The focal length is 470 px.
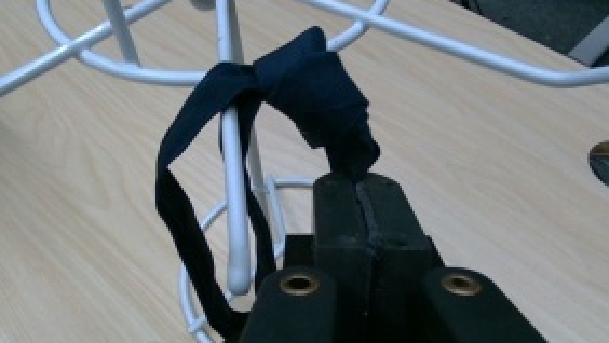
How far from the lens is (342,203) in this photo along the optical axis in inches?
3.84

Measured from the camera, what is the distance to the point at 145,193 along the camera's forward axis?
13.31 inches

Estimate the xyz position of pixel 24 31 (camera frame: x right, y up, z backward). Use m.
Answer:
(-0.268, 0.134, -0.452)

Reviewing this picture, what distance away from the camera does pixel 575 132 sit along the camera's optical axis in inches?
14.12

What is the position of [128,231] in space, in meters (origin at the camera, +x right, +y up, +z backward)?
(-0.120, -0.041, -0.320)

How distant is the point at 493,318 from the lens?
6.4 cm

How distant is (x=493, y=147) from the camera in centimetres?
35.3

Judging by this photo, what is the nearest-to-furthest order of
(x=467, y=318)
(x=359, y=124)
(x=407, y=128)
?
1. (x=467, y=318)
2. (x=359, y=124)
3. (x=407, y=128)

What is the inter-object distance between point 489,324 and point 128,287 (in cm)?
27.6

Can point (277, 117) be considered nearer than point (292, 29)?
Yes

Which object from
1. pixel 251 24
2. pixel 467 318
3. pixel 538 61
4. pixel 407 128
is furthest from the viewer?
pixel 251 24

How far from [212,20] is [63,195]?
213mm

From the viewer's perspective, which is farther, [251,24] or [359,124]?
[251,24]

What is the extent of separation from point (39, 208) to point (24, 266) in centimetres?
4.5

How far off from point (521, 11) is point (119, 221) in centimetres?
149.8

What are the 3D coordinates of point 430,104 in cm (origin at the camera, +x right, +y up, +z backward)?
(10.2, 5.4, -38.0)

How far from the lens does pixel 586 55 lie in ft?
4.179

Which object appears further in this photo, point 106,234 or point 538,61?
point 538,61

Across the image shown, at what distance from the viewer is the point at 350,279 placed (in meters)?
0.082

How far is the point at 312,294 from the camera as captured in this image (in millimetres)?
70

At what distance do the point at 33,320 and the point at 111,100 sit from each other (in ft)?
0.608

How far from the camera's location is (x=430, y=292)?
0.071 m

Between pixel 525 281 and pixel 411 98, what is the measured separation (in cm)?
16.8
